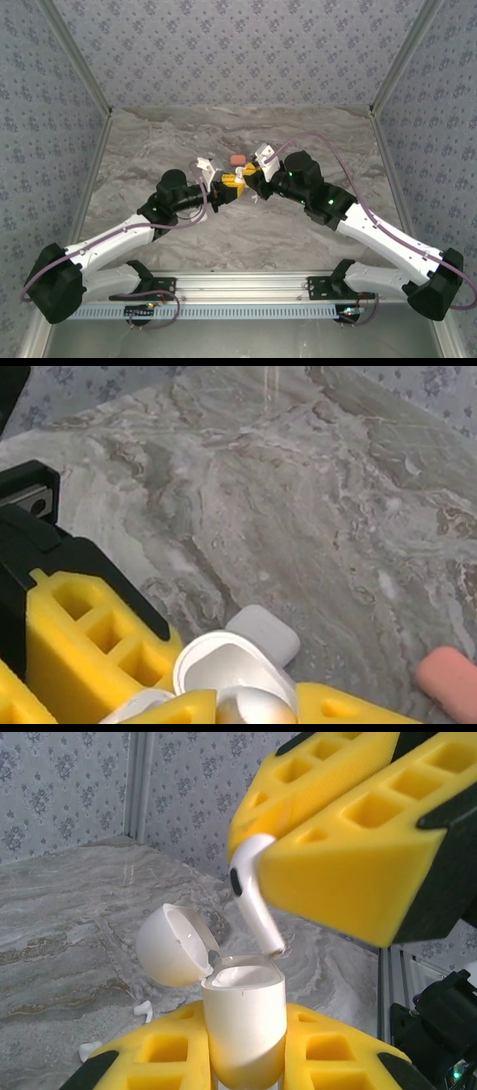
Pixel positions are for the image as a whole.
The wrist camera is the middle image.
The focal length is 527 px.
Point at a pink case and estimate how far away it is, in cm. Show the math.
Location: (457, 684)
Edge pixels: (441, 704), (476, 666)
Span in the image = √((476 − 441)² + (704 − 666)²) = 52 px
Real span ≈ 4.1 cm
Distance = focal length × real span ÷ span in the image = 527 × 4.1 ÷ 52 = 41.6 cm
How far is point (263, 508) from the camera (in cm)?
55.7
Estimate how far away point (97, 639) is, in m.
0.138
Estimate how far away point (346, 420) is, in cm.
67.2
